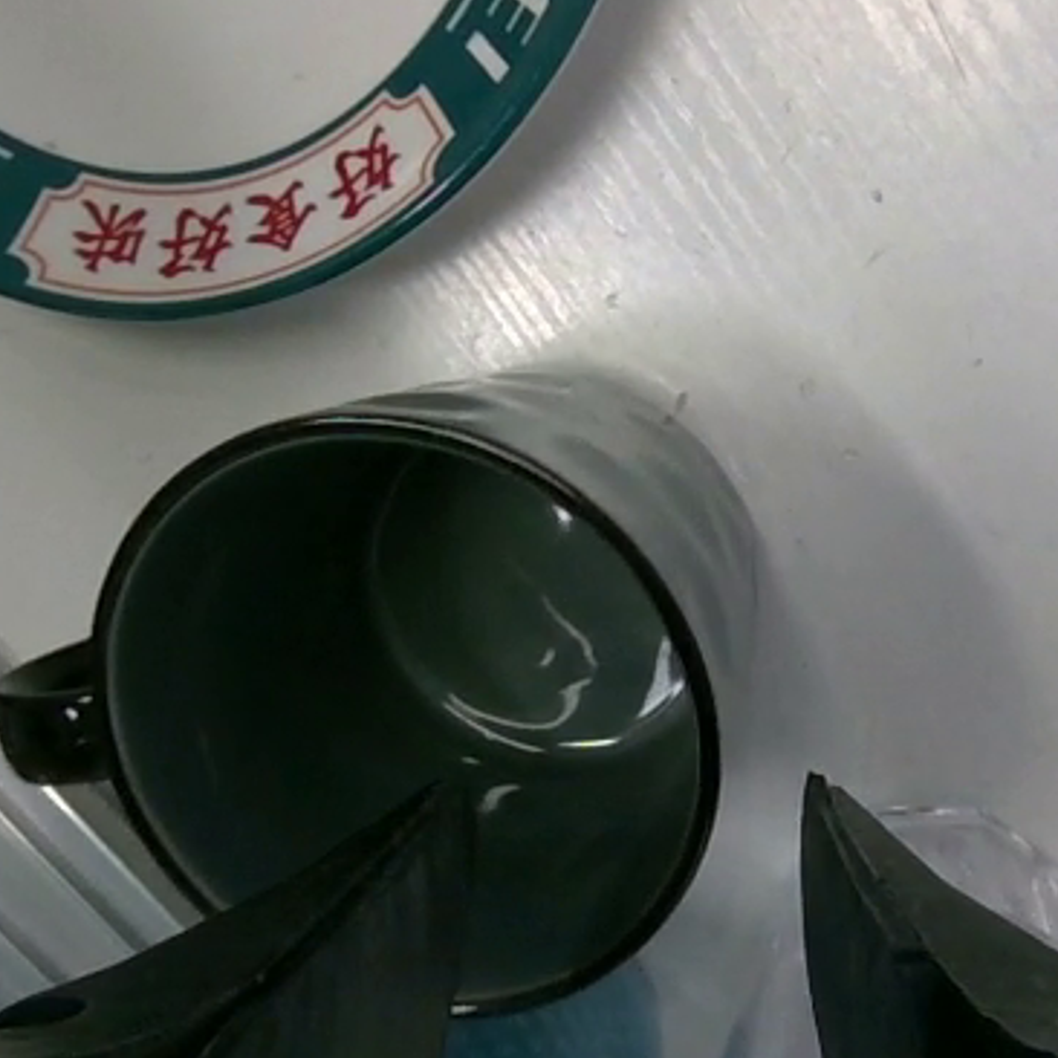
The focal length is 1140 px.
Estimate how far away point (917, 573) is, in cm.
22.2
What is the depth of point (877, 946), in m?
0.089
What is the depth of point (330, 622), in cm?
21.4
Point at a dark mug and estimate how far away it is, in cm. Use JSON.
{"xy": [487, 582], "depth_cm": 23.6}
